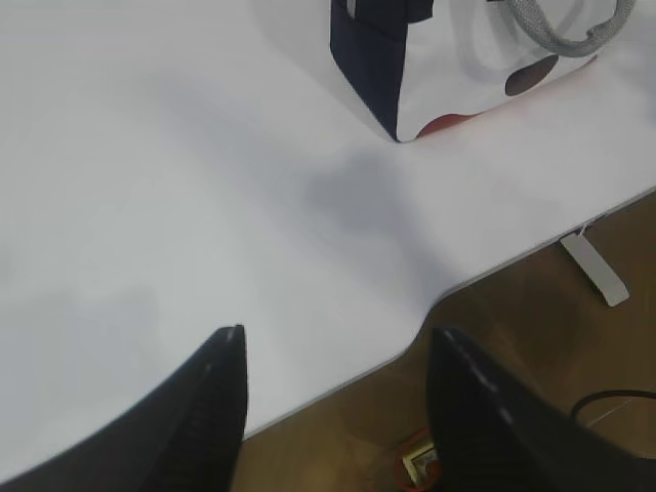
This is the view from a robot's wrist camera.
<question>In the photo, does the lunch bag at (x=460, y=73) appear to the left of the hand? Write 1 for yes and 0 for no.</question>
<answer>0</answer>
<question>What advance is still needed to bring the fingertips level with the lunch bag at (x=460, y=73)? No need to be exact.</question>
<answer>33 cm.</answer>
